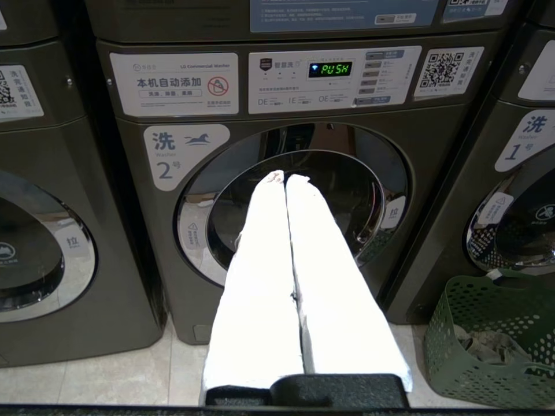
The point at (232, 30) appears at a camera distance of 54.9 centimeters.
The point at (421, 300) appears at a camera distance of 124.2 centimeters.
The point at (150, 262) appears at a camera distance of 104.1 centimeters.
